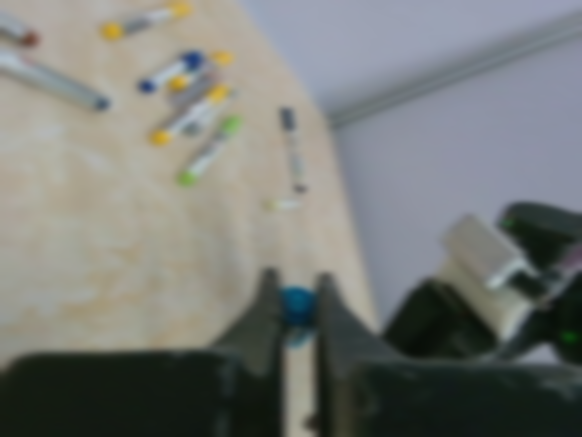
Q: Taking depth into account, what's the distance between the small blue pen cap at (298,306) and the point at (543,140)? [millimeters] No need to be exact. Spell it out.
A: Eight hundred fifty-nine millimetres.
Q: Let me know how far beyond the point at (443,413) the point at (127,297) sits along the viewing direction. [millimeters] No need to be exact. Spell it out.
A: One hundred ninety-nine millimetres.
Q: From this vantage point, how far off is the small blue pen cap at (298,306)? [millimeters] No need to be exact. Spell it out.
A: One hundred two millimetres.
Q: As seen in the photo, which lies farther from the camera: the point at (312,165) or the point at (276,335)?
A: The point at (312,165).
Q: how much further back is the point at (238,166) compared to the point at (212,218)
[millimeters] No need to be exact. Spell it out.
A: Seventy-seven millimetres.
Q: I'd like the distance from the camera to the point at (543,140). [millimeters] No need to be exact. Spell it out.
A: Seven hundred seventy-seven millimetres.
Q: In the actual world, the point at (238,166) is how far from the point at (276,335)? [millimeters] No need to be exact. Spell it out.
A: Three hundred forty-three millimetres.
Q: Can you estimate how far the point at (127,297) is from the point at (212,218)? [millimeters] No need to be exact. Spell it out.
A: One hundred twenty-one millimetres.
